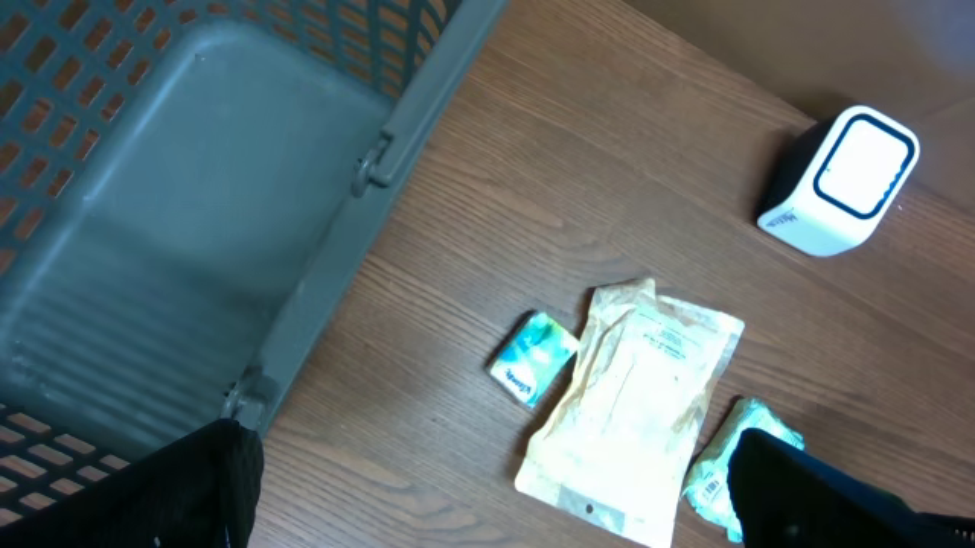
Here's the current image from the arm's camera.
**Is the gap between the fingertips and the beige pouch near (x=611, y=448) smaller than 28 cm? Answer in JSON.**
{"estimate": false}

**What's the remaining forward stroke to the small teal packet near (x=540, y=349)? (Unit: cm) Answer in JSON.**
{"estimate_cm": 29.6}

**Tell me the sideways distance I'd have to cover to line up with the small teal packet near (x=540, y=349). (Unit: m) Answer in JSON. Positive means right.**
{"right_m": 0.045}

